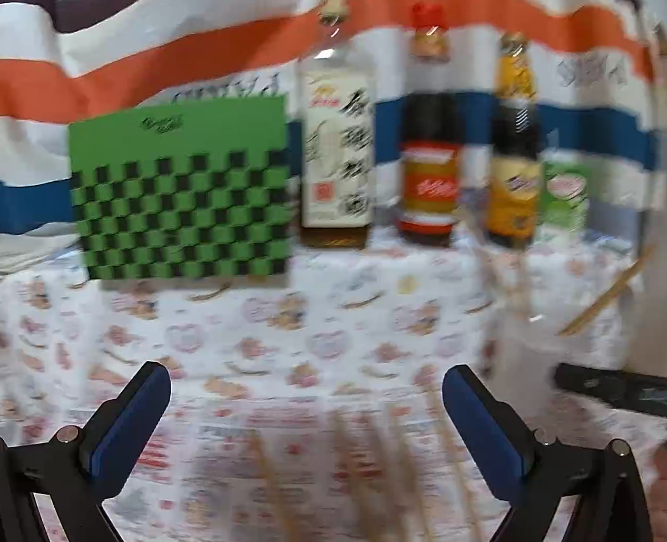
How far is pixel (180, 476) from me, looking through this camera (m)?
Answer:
Roughly 0.199 m from the viewpoint.
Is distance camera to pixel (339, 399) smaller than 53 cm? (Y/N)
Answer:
Y
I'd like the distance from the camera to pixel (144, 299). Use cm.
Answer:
24.9 cm or so.
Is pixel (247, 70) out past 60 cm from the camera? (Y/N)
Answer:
N
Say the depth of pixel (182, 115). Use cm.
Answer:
18.4 cm.
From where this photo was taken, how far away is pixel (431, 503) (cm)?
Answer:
19.0 cm or so.
